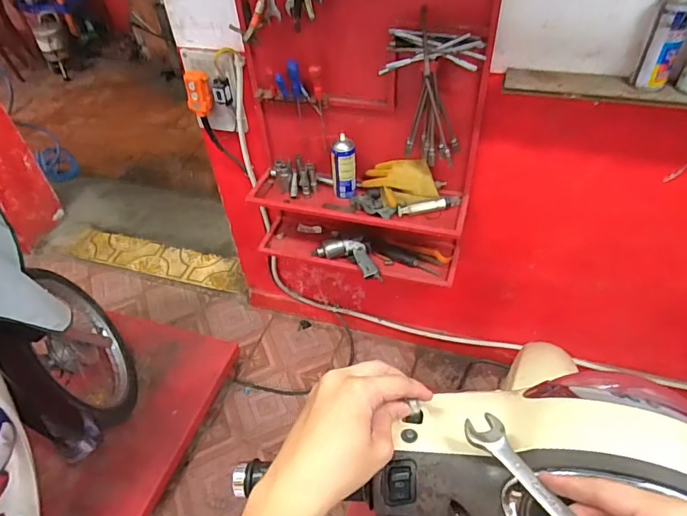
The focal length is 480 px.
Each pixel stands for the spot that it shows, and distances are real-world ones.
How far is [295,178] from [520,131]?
1.979 ft

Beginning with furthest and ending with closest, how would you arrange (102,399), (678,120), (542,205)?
1. (102,399)
2. (542,205)
3. (678,120)

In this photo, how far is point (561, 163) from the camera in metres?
1.216

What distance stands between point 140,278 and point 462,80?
158.3cm

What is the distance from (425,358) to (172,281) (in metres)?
1.109

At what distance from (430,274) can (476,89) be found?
511 mm

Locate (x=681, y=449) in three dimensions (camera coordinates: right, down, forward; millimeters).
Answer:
(279, 159, 396)

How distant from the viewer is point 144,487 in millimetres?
1399

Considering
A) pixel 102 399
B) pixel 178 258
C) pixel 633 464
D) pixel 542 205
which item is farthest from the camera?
pixel 178 258

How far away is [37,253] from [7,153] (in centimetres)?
48.2

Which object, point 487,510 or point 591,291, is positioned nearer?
point 487,510

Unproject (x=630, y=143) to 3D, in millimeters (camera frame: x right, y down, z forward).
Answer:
(656, -261, 1093)

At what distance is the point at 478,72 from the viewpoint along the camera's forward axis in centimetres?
104.6

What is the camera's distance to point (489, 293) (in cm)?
154.5

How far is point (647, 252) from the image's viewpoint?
125.1cm

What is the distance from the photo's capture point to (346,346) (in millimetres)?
1821

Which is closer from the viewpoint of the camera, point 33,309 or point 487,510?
point 487,510

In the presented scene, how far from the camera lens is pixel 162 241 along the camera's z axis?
2.193 m

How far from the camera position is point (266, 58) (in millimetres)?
1142

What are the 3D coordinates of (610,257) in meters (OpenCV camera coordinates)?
(0.724, -0.001, 1.300)

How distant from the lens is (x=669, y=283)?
129.0cm

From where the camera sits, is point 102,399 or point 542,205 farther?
point 102,399

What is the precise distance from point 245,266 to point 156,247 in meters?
0.621
